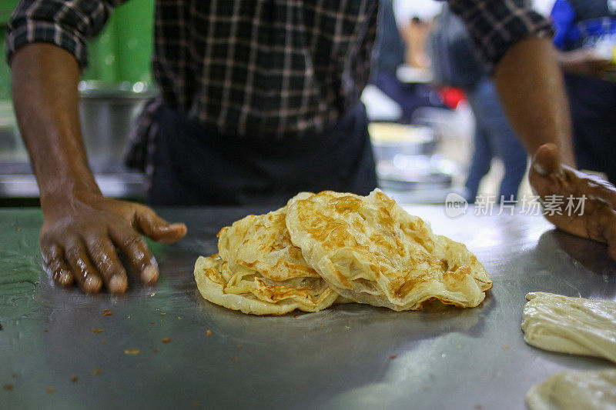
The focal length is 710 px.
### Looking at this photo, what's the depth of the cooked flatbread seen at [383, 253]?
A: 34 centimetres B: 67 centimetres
B

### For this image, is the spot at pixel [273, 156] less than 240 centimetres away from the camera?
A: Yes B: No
A

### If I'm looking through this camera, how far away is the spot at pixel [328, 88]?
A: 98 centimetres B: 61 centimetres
A

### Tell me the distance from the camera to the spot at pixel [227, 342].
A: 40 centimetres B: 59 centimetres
B

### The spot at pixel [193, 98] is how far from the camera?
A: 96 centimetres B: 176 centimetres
A

